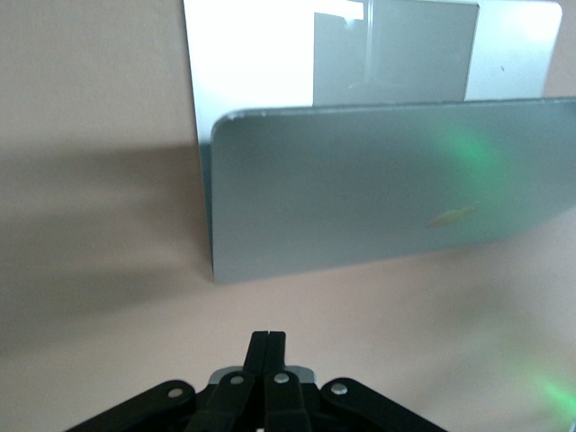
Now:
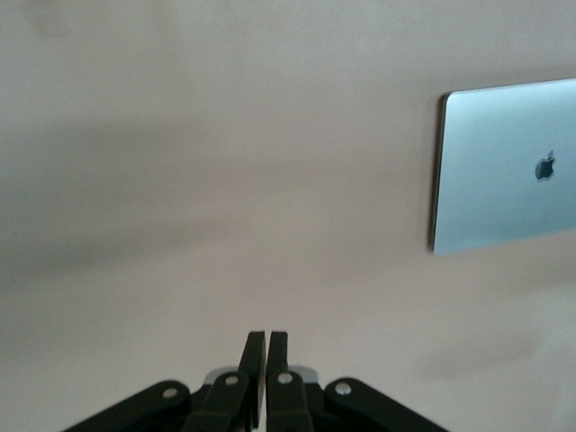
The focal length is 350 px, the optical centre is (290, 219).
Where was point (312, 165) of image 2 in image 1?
out of view
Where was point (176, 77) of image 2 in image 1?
out of view
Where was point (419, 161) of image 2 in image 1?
[157, 112]
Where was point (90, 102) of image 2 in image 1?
out of view
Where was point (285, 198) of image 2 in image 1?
out of view
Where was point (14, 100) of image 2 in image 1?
out of view
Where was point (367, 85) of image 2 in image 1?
out of view
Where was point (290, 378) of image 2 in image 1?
on the gripper
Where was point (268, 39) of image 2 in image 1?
out of view
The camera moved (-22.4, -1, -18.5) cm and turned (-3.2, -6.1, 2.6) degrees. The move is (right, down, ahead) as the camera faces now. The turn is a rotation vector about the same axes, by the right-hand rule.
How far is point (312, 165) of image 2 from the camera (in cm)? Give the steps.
Match in image 1: out of view, so can't triangulate
Depth by eye: about 39.4 cm
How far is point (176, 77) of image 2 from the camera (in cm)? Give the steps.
Match in image 1: out of view, so can't triangulate
Depth by eye: about 33.0 cm
